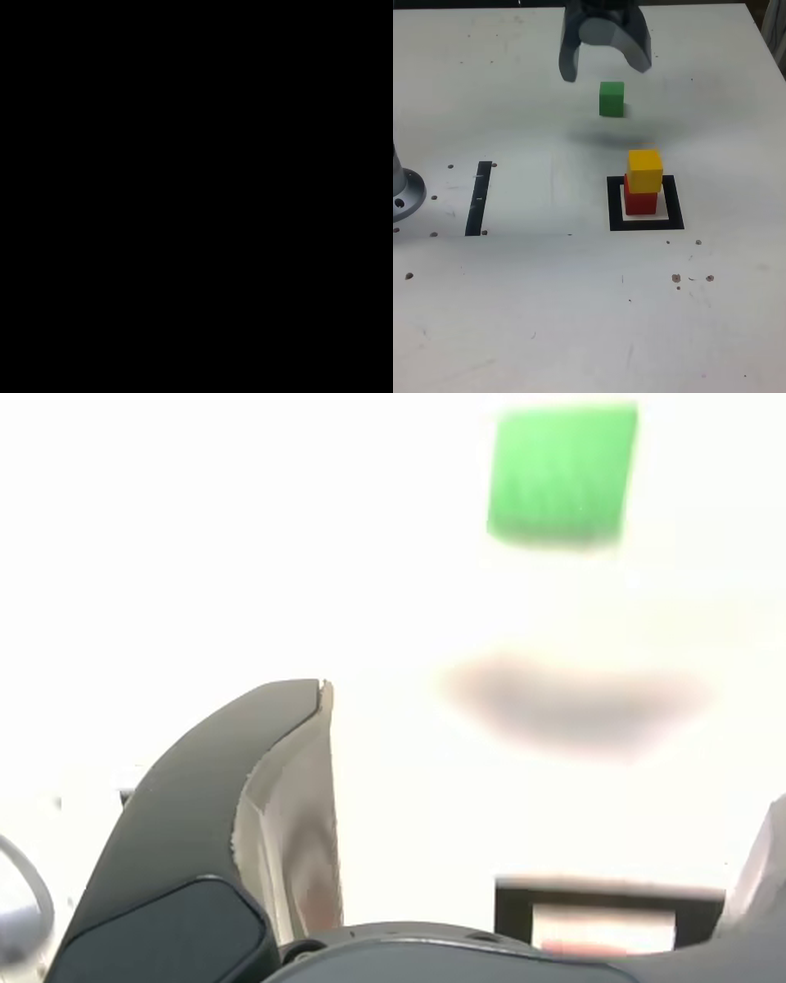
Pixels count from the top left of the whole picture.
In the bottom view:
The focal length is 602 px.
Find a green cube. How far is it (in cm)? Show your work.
Location: (562, 473)
Edge pixels: (491, 466), (627, 478)
Apparent size = √((627 - 491)² + (478 - 466)²) = 137 px
True size ≈ 4.7 cm
Distance from the camera = focal length × true size / apparent size = 602 × 4.7 / 137 = 20.7 cm
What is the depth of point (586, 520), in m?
0.217
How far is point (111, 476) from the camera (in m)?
0.255
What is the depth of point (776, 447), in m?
0.198
